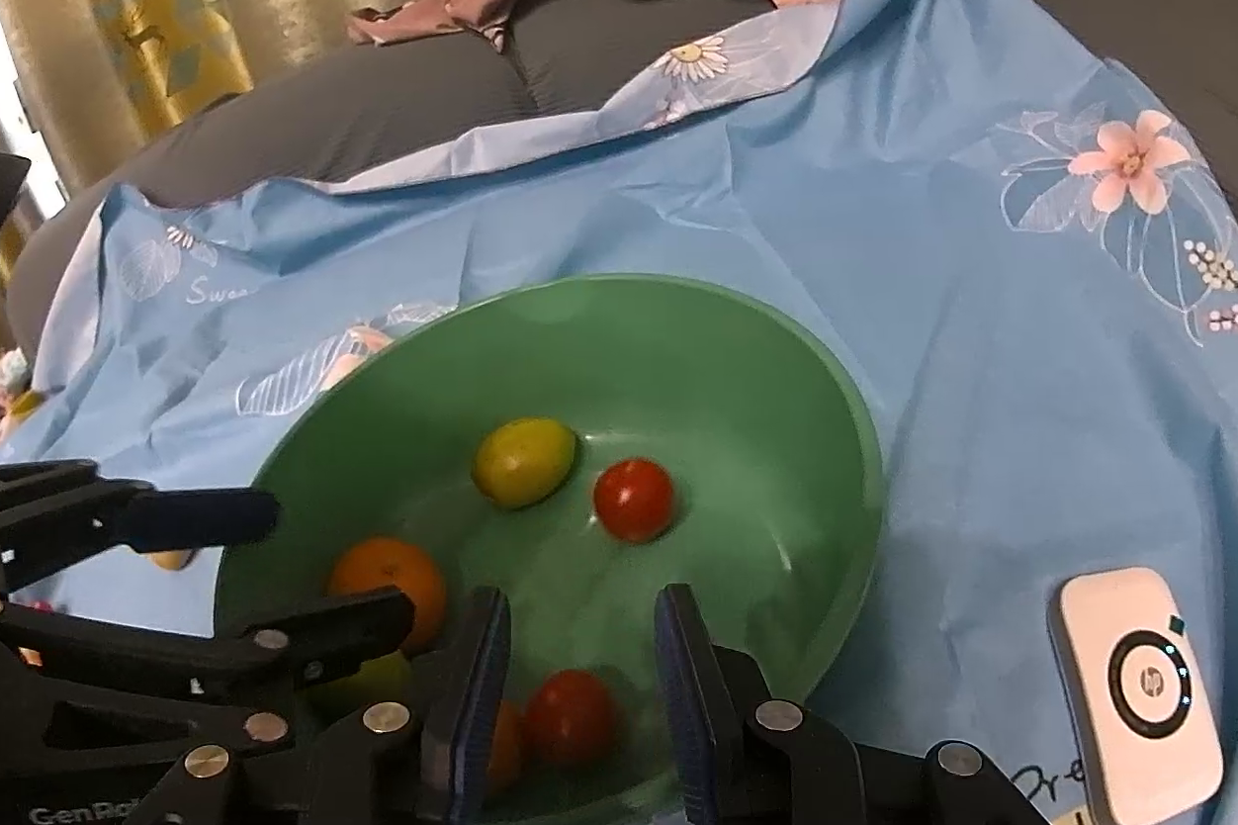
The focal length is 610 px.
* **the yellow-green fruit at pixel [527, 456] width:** 1.7 inches
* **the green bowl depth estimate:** 9.1 inches
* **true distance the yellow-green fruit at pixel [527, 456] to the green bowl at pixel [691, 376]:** 2.9 inches
